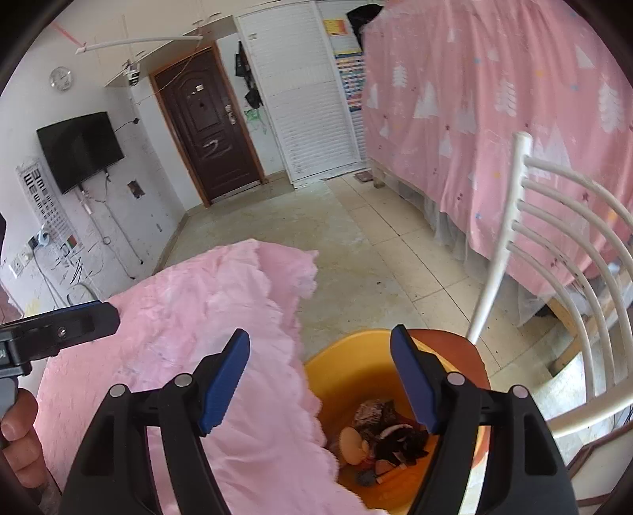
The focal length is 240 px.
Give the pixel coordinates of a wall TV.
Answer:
[79,148]

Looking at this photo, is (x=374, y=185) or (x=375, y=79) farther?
(x=374, y=185)

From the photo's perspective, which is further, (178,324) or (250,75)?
(250,75)

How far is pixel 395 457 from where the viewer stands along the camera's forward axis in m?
0.30

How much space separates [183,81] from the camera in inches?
73.56

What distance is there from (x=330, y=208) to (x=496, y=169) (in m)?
1.36

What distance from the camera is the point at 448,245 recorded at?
1.22m

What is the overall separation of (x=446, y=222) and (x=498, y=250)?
3.090 ft

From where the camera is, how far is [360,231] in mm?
1600

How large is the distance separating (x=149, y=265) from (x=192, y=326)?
2091mm

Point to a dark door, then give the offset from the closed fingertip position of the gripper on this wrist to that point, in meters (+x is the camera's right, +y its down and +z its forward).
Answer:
(209, 126), offset (-1.295, -1.757, 2.217)

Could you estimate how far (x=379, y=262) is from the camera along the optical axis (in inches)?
52.44

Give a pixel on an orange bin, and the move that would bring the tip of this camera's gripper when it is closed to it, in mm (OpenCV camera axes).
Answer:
(356,368), offset (57, 109, 208)

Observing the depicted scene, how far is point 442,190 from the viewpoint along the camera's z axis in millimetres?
1091

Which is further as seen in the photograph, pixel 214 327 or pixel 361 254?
pixel 361 254

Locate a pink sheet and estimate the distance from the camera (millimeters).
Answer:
[494,119], 636 millimeters

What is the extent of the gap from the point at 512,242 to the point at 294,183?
236.7cm

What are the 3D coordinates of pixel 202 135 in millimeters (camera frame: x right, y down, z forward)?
(-1391, -1635, 2381)

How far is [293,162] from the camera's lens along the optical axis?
7.560ft

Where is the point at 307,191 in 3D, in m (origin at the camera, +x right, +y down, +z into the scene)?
(-0.093, -0.776, 2.317)

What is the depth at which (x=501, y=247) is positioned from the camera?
0.31 meters
